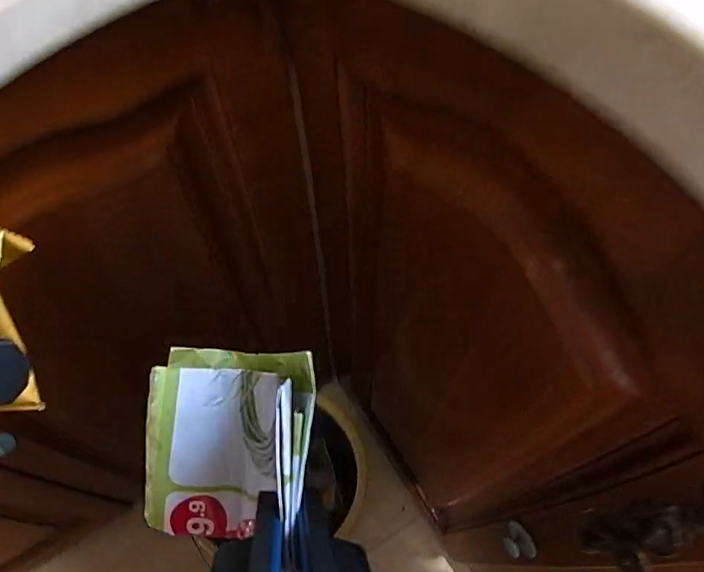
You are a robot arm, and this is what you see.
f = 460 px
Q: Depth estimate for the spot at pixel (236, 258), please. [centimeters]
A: approx. 38.4 centimetres
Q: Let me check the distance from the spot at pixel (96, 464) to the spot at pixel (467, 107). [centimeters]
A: approx. 55.6 centimetres
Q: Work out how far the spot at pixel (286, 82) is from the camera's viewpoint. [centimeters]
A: approx. 26.8 centimetres
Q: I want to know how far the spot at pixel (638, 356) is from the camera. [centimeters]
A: approx. 15.9 centimetres
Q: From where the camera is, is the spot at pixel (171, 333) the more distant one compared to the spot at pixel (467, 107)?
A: yes
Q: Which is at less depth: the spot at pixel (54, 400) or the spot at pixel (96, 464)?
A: the spot at pixel (54, 400)
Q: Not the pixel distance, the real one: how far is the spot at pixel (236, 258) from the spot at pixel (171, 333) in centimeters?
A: approx. 9.9 centimetres
